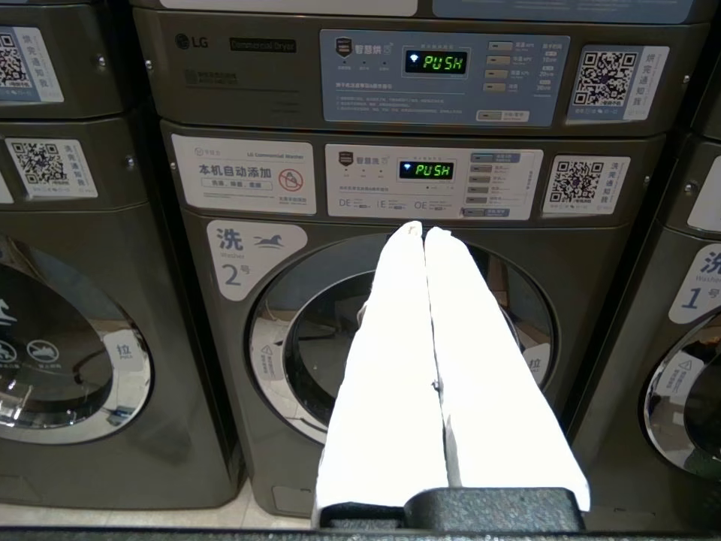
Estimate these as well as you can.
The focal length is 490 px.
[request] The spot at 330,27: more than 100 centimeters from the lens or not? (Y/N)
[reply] N
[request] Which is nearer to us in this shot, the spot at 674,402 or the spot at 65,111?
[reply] The spot at 65,111
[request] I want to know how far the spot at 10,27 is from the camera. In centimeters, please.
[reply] 57.5 centimeters
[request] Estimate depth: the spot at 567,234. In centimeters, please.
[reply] 69.8 centimeters
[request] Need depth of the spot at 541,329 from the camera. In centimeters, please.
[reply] 81.1 centimeters
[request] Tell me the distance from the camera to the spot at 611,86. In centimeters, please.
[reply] 57.2 centimeters
